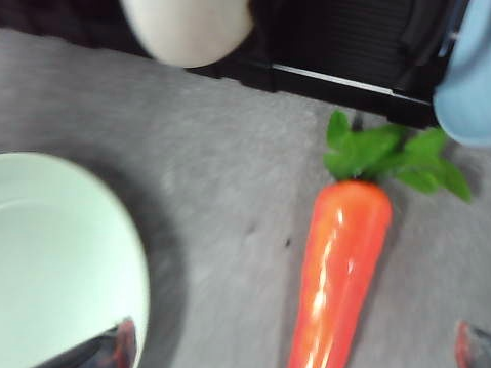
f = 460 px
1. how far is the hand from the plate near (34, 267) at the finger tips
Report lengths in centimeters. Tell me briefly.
Distance from the fingertips to the plate near (34, 267): 23.0 centimeters.
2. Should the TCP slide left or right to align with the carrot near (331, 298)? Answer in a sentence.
To reach the carrot near (331, 298), the hand has to go right.
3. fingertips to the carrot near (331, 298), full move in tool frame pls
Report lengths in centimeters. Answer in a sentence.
In the end effector's own frame, reaching the carrot near (331, 298) takes a move of 1.7 centimeters right, 3.6 centimeters down and 9.0 centimeters forward.
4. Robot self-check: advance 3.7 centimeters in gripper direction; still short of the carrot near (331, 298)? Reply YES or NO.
YES
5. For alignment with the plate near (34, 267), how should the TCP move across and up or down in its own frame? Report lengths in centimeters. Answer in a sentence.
In gripper coordinates, pointing the fingers straight at the plate near (34, 267) calls for a shift of 16.6 centimeters left and 4.7 centimeters down.
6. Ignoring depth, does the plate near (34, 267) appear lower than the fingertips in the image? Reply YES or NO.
NO.
